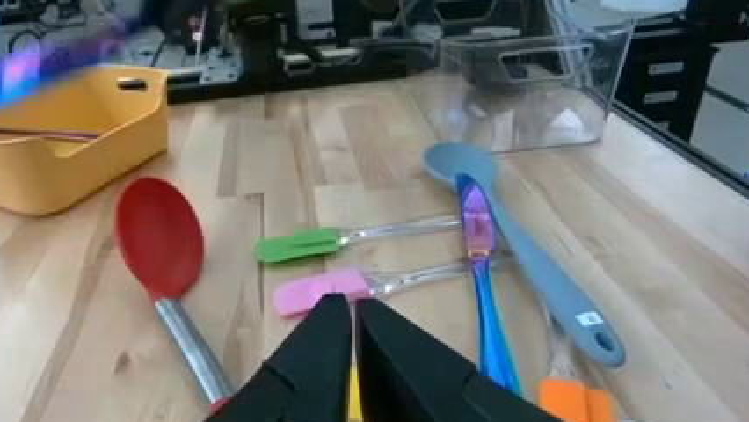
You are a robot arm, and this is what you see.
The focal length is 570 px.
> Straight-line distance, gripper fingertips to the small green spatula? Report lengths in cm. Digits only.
24.4
